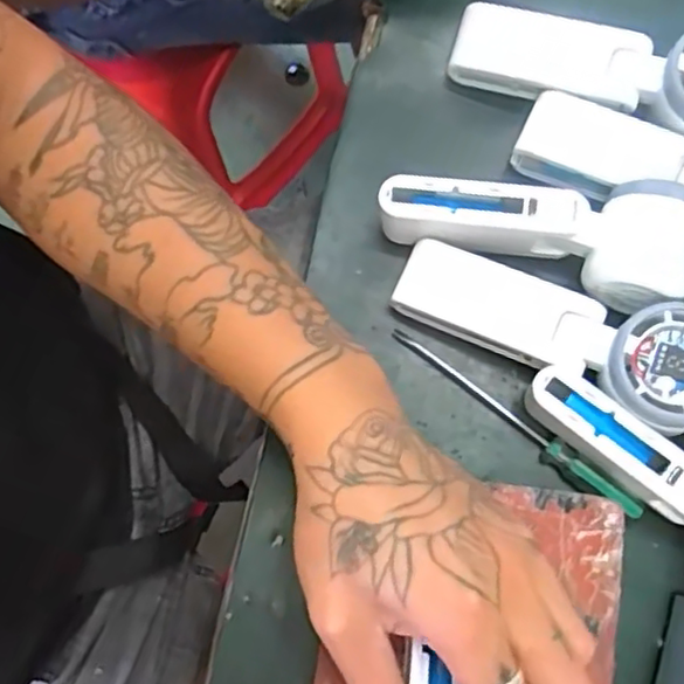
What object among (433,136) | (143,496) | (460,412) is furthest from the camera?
(143,496)

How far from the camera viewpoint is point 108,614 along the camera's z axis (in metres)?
0.52

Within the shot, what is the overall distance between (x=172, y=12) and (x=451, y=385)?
427 mm

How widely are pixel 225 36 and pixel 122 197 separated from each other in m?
0.40

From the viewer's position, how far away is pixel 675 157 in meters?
0.38

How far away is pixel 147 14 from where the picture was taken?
628mm

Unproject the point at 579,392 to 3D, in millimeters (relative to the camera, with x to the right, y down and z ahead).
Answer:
(115, 24, 351)

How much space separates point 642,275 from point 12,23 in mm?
309

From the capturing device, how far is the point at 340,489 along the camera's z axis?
283mm

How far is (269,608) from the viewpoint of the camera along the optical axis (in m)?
0.37

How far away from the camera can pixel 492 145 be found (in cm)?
41.6

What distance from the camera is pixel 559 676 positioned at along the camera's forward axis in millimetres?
261

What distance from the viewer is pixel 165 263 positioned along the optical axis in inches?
13.01

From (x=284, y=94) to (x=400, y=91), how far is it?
0.89 metres

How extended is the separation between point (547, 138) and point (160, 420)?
32.7cm

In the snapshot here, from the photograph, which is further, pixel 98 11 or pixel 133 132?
pixel 98 11

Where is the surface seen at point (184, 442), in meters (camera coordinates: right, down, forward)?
(-0.117, 0.076, 0.558)

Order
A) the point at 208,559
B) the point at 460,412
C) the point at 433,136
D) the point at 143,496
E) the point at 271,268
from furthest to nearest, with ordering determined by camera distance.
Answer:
1. the point at 208,559
2. the point at 143,496
3. the point at 433,136
4. the point at 460,412
5. the point at 271,268

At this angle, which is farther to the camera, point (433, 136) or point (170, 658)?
point (170, 658)

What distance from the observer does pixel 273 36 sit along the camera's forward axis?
669mm

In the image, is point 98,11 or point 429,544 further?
point 98,11

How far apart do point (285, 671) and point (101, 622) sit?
19.9 cm

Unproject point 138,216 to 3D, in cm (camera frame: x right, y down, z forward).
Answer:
(-9.0, -5.5, 33.4)
